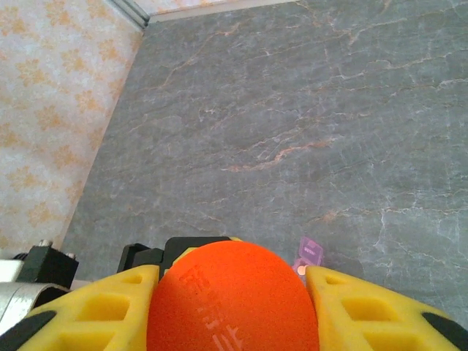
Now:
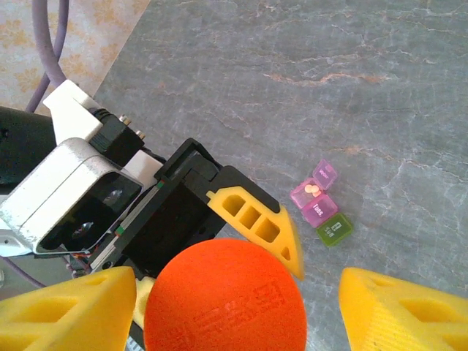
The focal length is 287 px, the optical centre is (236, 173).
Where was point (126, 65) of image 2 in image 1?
[91, 198]
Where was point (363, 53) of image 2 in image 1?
[303, 124]
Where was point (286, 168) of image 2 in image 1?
hidden
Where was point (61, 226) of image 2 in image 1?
moved
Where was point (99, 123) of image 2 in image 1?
moved
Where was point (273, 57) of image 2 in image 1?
[225, 151]
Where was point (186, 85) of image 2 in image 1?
[152, 201]
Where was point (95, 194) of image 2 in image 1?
moved
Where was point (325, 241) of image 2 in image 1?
hidden
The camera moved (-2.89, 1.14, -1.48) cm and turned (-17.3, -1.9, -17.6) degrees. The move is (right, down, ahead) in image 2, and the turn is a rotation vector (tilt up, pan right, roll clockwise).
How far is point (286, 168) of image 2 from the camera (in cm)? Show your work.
In image 1: hidden, so can't triangulate
Estimated depth ≈ 41.6 cm
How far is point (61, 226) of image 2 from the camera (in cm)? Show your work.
In image 1: it moved, so can't triangulate
Estimated depth ≈ 10.5 cm
